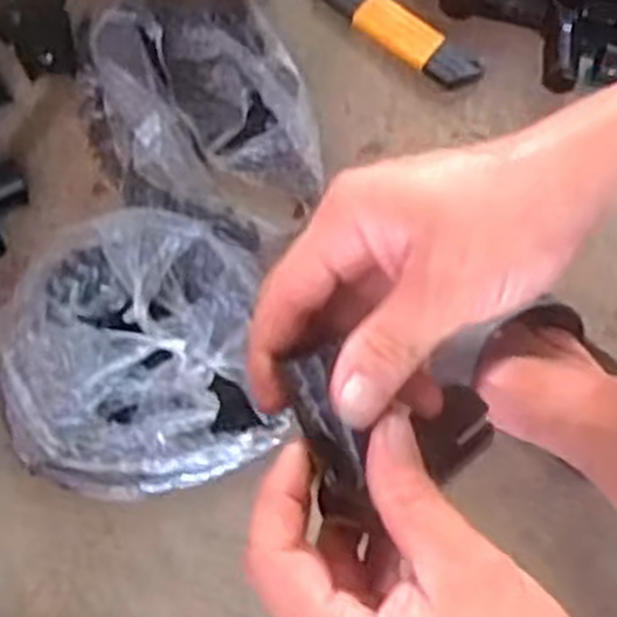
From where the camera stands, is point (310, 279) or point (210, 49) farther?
point (210, 49)

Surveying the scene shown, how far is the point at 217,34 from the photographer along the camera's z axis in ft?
2.32

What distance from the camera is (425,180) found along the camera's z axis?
1.126ft

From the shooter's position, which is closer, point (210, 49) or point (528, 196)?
point (528, 196)

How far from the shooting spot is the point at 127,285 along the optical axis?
2.092 ft

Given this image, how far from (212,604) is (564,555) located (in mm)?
244

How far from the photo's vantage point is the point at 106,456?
62.2 cm

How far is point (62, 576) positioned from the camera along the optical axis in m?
0.64

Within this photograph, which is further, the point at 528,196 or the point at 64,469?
the point at 64,469

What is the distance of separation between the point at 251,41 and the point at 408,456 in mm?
465

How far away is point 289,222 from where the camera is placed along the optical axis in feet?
2.29

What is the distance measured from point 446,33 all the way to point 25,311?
381mm

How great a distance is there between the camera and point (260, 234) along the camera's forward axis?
695 millimetres

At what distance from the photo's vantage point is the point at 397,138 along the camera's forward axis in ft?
2.39

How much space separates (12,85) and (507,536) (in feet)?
1.68

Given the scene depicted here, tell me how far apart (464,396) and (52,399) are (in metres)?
0.33

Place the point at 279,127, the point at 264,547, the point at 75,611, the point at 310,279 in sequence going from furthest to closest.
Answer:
the point at 279,127 > the point at 75,611 > the point at 310,279 > the point at 264,547

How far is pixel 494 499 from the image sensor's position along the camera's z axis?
0.64 meters

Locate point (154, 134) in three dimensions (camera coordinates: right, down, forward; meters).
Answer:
(-0.108, -0.122, 0.661)

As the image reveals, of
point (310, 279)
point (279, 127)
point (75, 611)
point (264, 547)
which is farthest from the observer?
point (279, 127)

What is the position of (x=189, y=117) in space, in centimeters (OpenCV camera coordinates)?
(-8.8, -14.2, 69.9)

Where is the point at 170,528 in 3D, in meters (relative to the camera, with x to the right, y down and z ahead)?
(-0.096, 0.153, 0.643)

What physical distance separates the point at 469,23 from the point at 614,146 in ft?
1.41
